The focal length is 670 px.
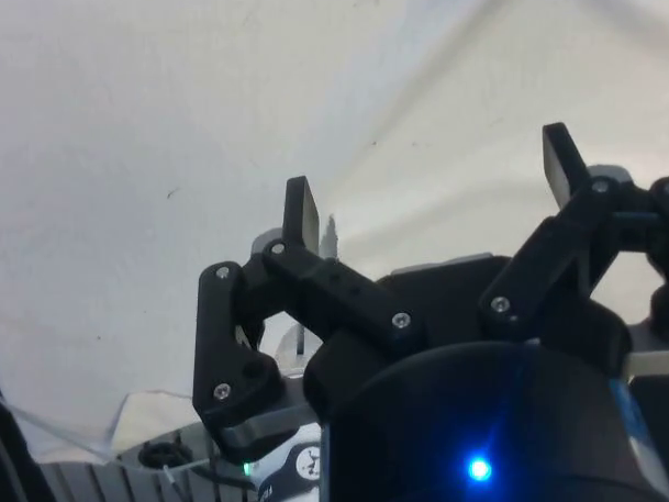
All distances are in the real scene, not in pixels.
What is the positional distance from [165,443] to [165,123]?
0.51 m

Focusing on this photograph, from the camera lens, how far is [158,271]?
0.68 metres

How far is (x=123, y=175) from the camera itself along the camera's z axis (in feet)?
1.95

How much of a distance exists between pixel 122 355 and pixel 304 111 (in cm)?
37.2

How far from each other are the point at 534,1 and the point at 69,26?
356 mm

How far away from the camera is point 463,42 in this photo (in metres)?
0.55

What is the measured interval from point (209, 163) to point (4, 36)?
0.598ft

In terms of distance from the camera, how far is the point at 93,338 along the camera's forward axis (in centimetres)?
73.8

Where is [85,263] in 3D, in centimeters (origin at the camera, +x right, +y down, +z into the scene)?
(-24.5, 1.2, 66.1)

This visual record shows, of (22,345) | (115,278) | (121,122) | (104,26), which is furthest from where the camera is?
(22,345)

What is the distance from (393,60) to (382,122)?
0.190ft

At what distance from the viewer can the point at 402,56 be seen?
550mm

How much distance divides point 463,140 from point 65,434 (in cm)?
62.0

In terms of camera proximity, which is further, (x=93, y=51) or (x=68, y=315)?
(x=68, y=315)

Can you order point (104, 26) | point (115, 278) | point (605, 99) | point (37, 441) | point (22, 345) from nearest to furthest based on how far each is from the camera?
point (104, 26) < point (605, 99) < point (115, 278) < point (22, 345) < point (37, 441)

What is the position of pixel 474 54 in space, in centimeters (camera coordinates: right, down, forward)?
(11.5, -16.3, 55.7)

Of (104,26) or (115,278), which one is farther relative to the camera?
(115,278)

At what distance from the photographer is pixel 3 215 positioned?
24.04 inches

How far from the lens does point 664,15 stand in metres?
0.56

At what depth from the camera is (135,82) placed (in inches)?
21.16

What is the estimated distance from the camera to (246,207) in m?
0.64

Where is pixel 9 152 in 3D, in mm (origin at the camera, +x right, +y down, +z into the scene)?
(-273, -83, 567)

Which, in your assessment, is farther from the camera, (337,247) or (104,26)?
(337,247)
